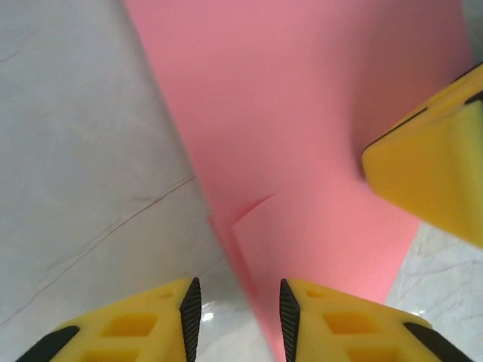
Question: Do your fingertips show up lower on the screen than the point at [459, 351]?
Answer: no

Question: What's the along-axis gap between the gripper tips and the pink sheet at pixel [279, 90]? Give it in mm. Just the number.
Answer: 25

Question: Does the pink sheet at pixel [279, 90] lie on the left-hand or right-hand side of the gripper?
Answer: right

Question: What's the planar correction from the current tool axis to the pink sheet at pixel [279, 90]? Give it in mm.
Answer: 12 right and 58 up

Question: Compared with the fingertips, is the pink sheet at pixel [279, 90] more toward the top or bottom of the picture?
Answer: top

